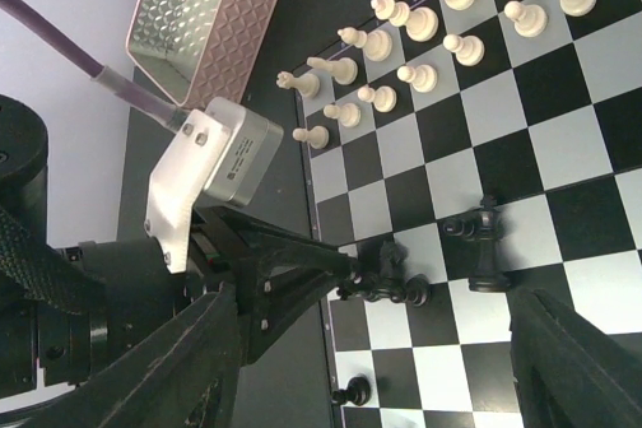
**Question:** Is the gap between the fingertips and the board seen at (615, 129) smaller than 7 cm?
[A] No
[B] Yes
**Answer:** [A]

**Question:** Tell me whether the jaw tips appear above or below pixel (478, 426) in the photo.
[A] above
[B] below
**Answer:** [A]

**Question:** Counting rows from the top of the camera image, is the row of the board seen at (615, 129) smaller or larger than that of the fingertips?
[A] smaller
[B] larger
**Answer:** [A]

